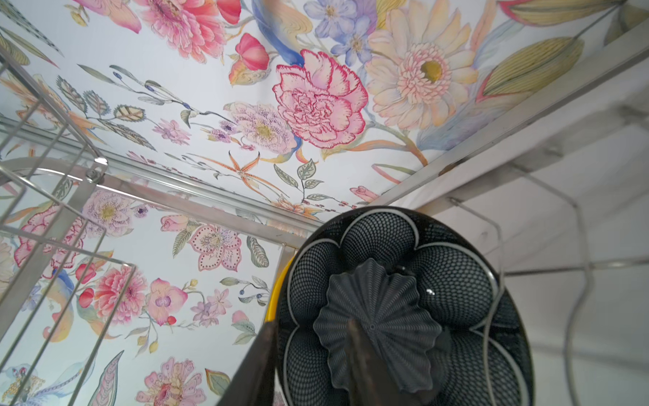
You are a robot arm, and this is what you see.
Input: Q: distance between the spot at pixel [333, 305] and the navy petal-pattern bowl at [403, 307]? [mm]
Output: 46 millimetres
Input: Which has the larger depth value, the spot at pixel [351, 219] or the spot at pixel [596, 67]?
Output: the spot at pixel [596, 67]
Input: is the navy petal-pattern bowl at [403, 307] more distant from the lens than the spot at pixel [211, 343]
(yes/no)
Output: no
Input: depth of the spot at pixel [443, 36]
[mm]
Output: 211 millimetres
Input: distance from camera to the spot at pixel [44, 241]? [mm]
Output: 175 millimetres
Input: Depth-wise, the spot at pixel [384, 135] or the spot at pixel [333, 305]: which comes first?
Output: the spot at pixel [333, 305]
